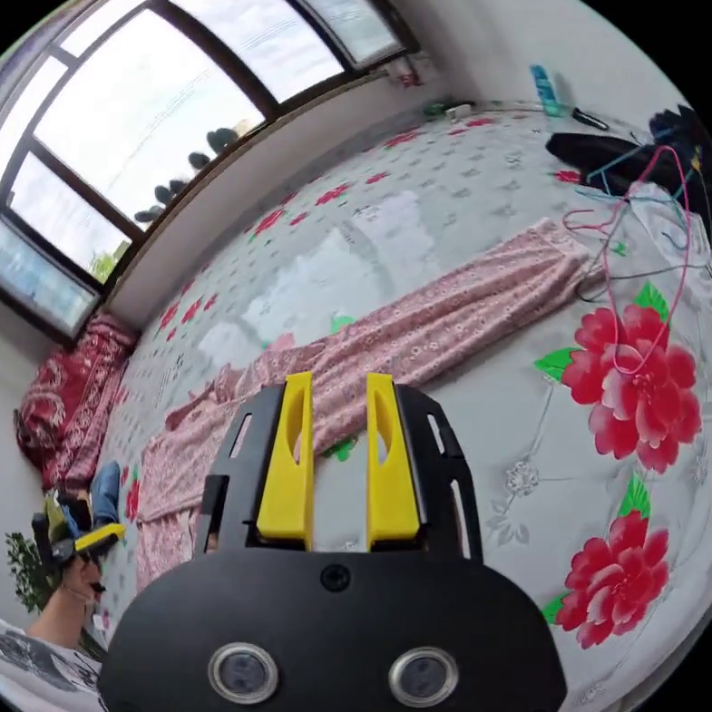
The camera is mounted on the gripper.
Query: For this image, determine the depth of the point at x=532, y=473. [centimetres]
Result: The point at x=532, y=473 sits about 17.2 cm away.
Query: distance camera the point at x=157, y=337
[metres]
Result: About 0.998 m from the camera.
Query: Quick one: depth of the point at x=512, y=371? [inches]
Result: About 9.1 in from the camera.
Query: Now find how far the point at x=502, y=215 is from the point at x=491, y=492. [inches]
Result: It's about 16.2 in.
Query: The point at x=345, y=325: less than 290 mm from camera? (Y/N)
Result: N
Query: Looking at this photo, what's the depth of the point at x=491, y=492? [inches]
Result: Somewhere near 7.1 in.
